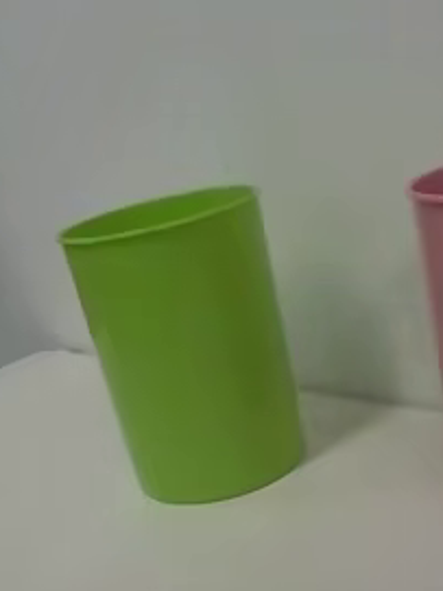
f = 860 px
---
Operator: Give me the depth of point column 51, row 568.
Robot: I'd say 627 mm.
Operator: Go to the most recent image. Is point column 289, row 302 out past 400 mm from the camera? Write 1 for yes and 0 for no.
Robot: 1
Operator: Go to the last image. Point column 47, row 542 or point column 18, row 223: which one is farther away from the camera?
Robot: The more distant is point column 18, row 223.
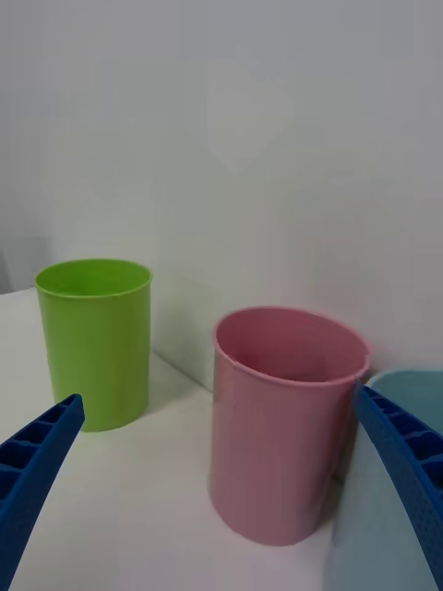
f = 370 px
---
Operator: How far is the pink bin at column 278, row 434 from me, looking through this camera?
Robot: Somewhere near 341 mm.
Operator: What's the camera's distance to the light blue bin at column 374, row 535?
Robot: The camera is 284 mm from the light blue bin at column 374, row 535.
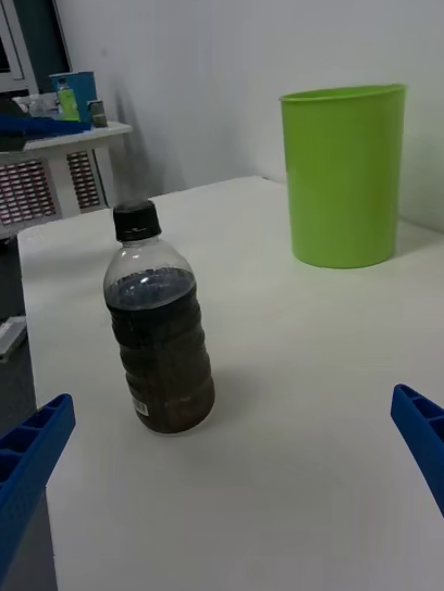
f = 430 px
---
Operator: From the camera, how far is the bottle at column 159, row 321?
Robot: About 302 mm.
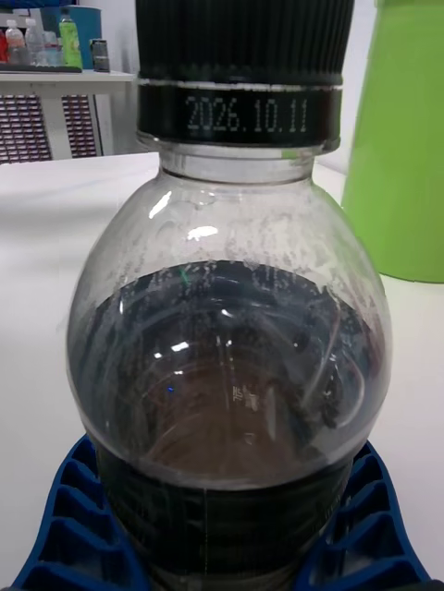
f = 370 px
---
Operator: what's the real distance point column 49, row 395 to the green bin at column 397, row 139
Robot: Best guess: 334 mm.
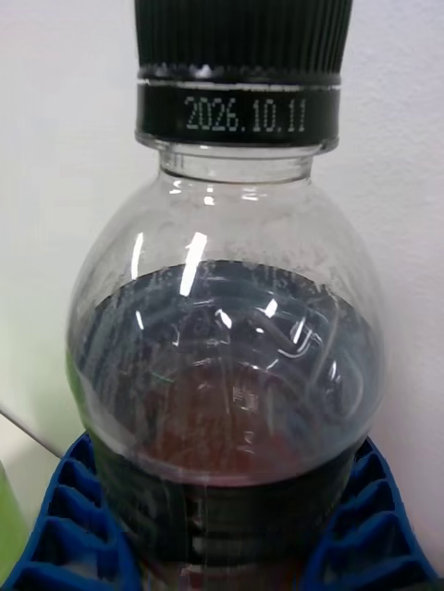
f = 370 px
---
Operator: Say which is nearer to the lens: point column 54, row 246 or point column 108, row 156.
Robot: Point column 108, row 156 is closer.
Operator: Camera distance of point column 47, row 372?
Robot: It's about 413 mm away.
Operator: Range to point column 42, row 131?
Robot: Approximately 248 mm.
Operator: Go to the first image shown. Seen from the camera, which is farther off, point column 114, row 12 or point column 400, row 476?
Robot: I think point column 114, row 12.
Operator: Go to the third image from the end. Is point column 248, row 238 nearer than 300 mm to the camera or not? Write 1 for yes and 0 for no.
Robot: 0
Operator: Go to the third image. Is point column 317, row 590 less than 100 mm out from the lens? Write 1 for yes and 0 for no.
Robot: 0
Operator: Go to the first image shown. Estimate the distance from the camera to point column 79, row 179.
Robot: Close to 1050 mm.
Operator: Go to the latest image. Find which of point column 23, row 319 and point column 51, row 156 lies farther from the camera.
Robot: Point column 23, row 319 is farther.
